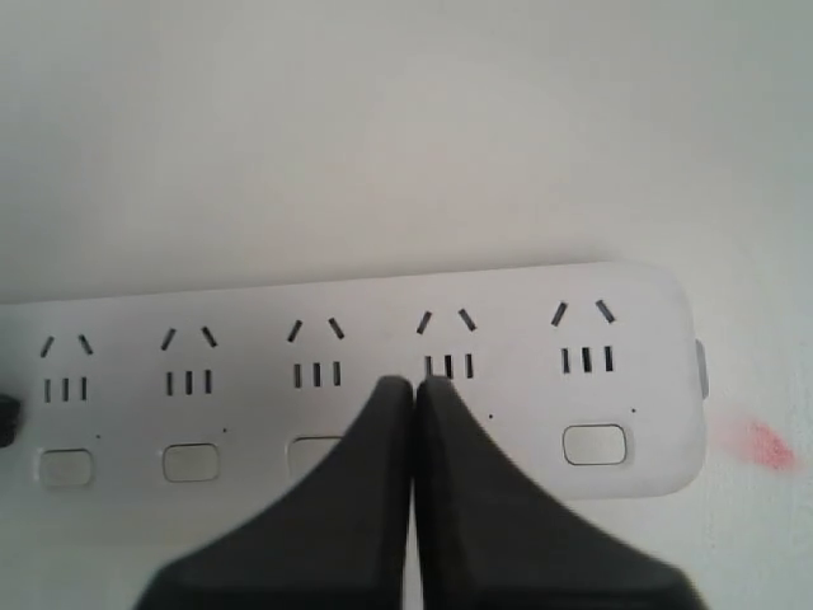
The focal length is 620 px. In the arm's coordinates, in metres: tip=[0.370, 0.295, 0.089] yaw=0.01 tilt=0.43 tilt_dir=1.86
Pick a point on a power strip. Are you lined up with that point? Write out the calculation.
Power strip: pixel (184, 400)
Going straight down, the gripper lands at: (440, 392)
Gap right in the image ~ -0.082 m
Gap up in the image ~ -0.003 m
Image right, in the arm's axes = (cos(yaw), sin(yaw)) = (cos(0.01), sin(0.01)) = (1.000, 0.010)
Image up, in the arm's axes = (-sin(yaw), cos(yaw)) = (-0.010, 1.000)
Move = gap right * image right + gap up * image up = -0.082 * (1.000, 0.010) + (-0.003) * (-0.010, 1.000) = (-0.082, -0.004) m
New position = tip + move = (0.370, 0.295) + (-0.082, -0.004) = (0.288, 0.291) m
Distance to move = sqrt((-0.082)**2 + (-0.004)**2) = 0.082 m
Lined up (within 0.02 m)? 0.082 >= 0.02, so no
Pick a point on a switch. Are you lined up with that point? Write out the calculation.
Switch: pixel (591, 445)
Going straight down, the gripper lands at: (440, 392)
Gap right in the image ~ 0.047 m
Gap up in the image ~ -0.011 m
Image right, in the arm's axes = (cos(yaw), sin(yaw)) = (cos(0.01), sin(0.01)) = (1.000, 0.010)
Image up, in the arm's axes = (-sin(yaw), cos(yaw)) = (-0.010, 1.000)
Move = gap right * image right + gap up * image up = 0.047 * (1.000, 0.010) + (-0.011) * (-0.010, 1.000) = (0.047, -0.011) m
New position = tip + move = (0.370, 0.295) + (0.047, -0.011) = (0.417, 0.284) m
Distance to move = sqrt(0.047**2 + (-0.011)**2) = 0.048 m
Lined up (within 0.02 m)? 0.048 >= 0.02, so no
